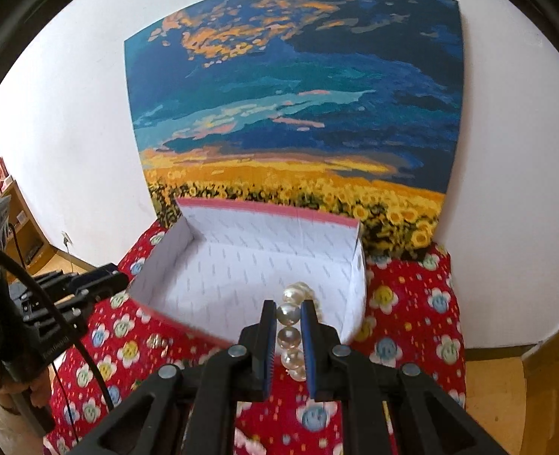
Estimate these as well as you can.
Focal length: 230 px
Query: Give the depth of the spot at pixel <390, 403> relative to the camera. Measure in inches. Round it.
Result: Looks like 2 inches.
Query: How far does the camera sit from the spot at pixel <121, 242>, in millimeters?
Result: Roughly 667 millimeters from the viewpoint.
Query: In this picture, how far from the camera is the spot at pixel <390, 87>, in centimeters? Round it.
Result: Somewhere near 20 centimeters.
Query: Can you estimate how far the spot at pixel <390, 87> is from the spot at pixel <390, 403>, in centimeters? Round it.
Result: About 27 centimeters apart.
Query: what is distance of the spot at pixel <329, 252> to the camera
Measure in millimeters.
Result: That's 312 millimeters.
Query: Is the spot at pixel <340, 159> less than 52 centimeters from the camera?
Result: yes
